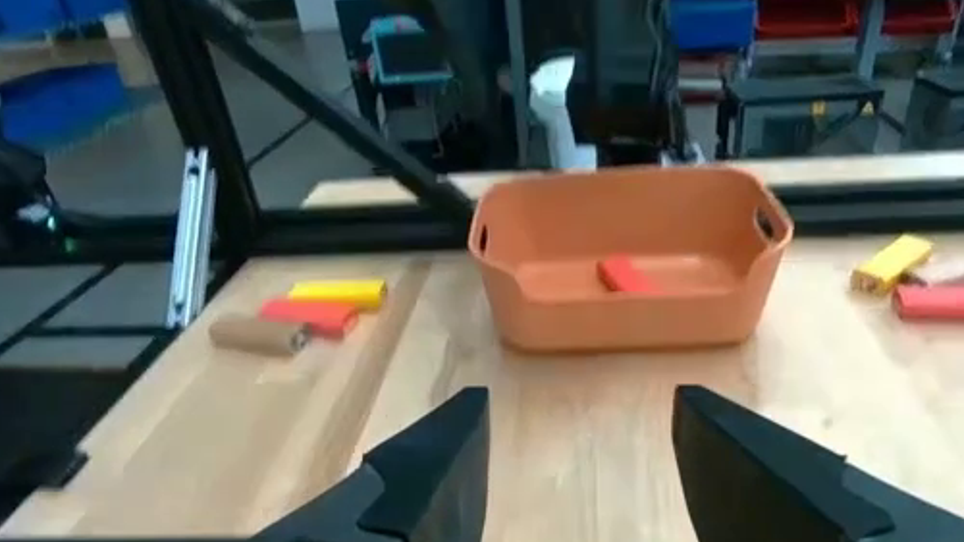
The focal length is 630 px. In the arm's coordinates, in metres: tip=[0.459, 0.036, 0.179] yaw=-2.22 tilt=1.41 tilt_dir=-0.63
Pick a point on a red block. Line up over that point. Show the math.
Red block: at (625, 272)
Spot straight below the gripper: below the image
Offset right in the image ≈ 0.047 m
Offset up in the image ≈ 0.341 m
Image right, in the arm's axes = (cos(yaw), sin(yaw)) = (cos(-2.22), sin(-2.22)) = (-0.605, -0.797)
Image up, in the arm's axes = (-sin(yaw), cos(yaw)) = (0.797, -0.605)
Move = offset right * image right + offset up * image up = 0.047 * (-0.605, -0.797) + 0.341 * (0.797, -0.605) = (0.243, -0.244) m
Goal = tip + move = (0.459, 0.036) + (0.243, -0.244) = (0.702, -0.208) m
Distance to move = sqrt(0.243^2 + (-0.244)^2) = 0.344 m
Already lined up (within 0.02 m)? 0.344 >= 0.02, so no
